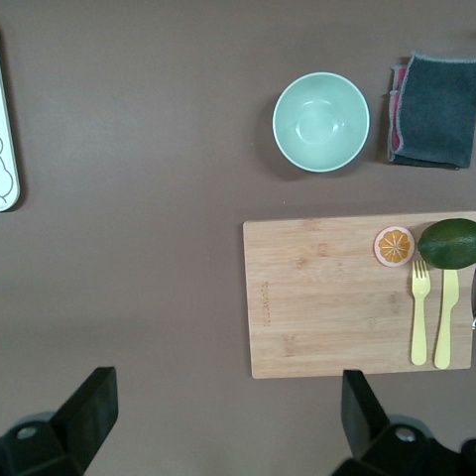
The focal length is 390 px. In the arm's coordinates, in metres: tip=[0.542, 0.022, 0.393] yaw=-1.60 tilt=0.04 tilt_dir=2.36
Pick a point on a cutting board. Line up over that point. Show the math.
Cutting board: at (329, 311)
Going straight down, the gripper lands at: (254, 243)
Gap right in the picture ≈ 0.107 m
Gap up in the picture ≈ -0.102 m
Picture right, in the arm's axes = (cos(yaw), sin(yaw)) = (cos(-1.60), sin(-1.60)) = (-0.029, -1.000)
Picture up, in the arm's axes = (-sin(yaw), cos(yaw)) = (1.000, -0.029)
Move = gap right × picture right + gap up × picture up = 0.107 × (-0.029, -1.000) + (-0.102) × (1.000, -0.029) = (-0.105, -0.104) m
New position = tip + move = (0.542, 0.022) + (-0.105, -0.104) = (0.437, -0.082) m
Length of the move = √((-0.105)² + (-0.104)²) = 0.148 m
Lined up before the move (within 0.02 m)? 0.148 ≥ 0.02, so no
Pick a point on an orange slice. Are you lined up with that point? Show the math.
Orange slice: at (393, 248)
Going straight down, the gripper lands at: (254, 243)
Gap right in the picture ≈ 0.193 m
Gap up in the picture ≈ -0.008 m
Picture right, in the arm's axes = (cos(yaw), sin(yaw)) = (cos(-1.60), sin(-1.60)) = (-0.029, -1.000)
Picture up, in the arm's axes = (-sin(yaw), cos(yaw)) = (1.000, -0.029)
Move = gap right × picture right + gap up × picture up = 0.193 × (-0.029, -1.000) + (-0.008) × (1.000, -0.029) = (-0.014, -0.193) m
New position = tip + move = (0.542, 0.022) + (-0.014, -0.193) = (0.528, -0.171) m
Length of the move = √((-0.014)² + (-0.193)²) = 0.194 m
Lined up (within 0.02 m)? 0.194 ≥ 0.02, so no
